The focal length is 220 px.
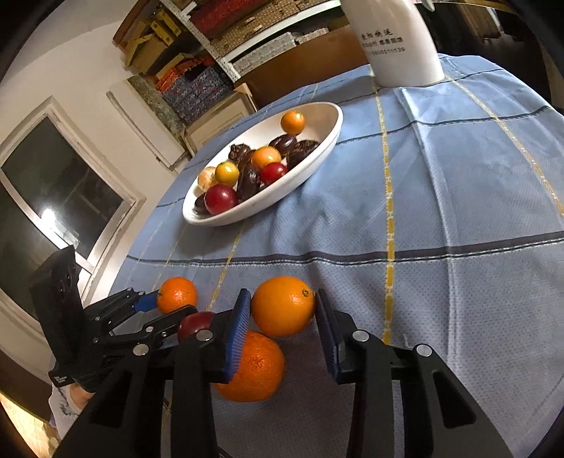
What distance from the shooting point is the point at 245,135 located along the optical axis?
367 millimetres

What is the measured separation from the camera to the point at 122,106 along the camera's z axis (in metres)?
0.95

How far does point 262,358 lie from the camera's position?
10.0cm

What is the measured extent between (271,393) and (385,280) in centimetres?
9.4

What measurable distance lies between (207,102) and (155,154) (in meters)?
0.51

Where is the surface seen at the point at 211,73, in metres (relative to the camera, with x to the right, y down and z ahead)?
(-0.467, -1.080, 1.040)

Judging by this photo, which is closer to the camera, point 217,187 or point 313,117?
point 217,187

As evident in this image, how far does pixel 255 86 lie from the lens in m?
1.01

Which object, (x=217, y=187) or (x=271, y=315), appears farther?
(x=217, y=187)

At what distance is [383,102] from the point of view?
0.838 feet

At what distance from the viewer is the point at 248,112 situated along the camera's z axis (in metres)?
1.10

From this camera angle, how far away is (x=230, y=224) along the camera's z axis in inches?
10.11

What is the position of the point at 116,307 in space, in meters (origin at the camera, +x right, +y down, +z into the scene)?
(-0.180, 0.073, 0.174)

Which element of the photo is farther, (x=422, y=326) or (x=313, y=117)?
(x=313, y=117)

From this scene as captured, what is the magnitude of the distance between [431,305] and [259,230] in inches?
6.59

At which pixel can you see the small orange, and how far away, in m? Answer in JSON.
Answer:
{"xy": [283, 305], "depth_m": 0.107}

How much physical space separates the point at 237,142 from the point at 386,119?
26.4 centimetres

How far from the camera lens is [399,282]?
11.4 centimetres
